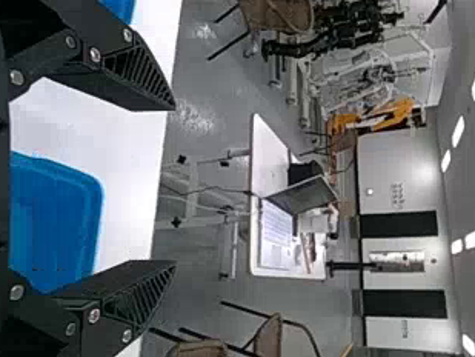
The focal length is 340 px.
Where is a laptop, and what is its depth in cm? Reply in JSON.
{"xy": [309, 194], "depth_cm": 131.0}
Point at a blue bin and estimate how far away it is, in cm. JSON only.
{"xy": [57, 194], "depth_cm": 37.8}
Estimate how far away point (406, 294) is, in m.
8.544
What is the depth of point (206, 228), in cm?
219.9
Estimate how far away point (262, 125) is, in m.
1.325
